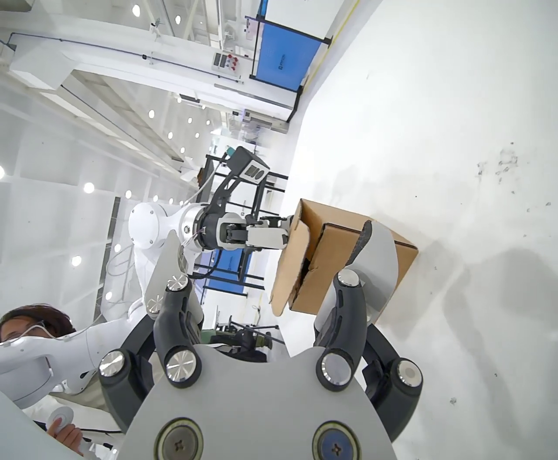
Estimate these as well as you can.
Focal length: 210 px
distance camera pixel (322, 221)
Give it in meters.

0.16 meters.

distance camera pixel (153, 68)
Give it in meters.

3.30 meters.

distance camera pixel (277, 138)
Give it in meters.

4.65 meters.

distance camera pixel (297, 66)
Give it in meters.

3.45 meters.

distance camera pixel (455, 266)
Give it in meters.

0.13 meters.

